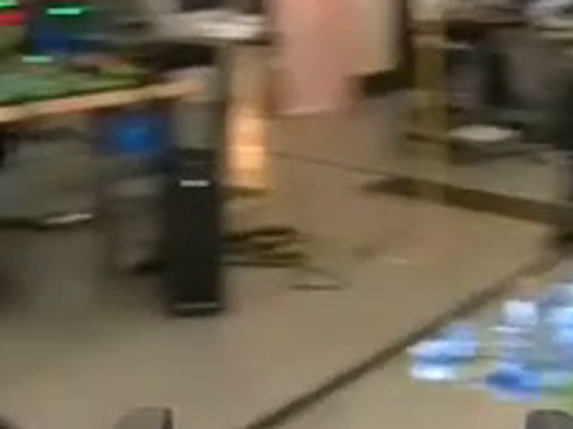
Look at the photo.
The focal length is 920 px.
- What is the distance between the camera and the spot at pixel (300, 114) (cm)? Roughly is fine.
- About 592 cm.
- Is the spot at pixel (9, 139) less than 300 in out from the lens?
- Yes.
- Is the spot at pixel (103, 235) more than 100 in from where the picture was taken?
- Yes.
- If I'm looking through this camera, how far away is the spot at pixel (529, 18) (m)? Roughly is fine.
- Looks like 5.71 m.
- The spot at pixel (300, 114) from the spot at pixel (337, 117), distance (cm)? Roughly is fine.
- About 27 cm apart.
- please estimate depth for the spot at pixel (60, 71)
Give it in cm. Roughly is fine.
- About 388 cm from the camera.
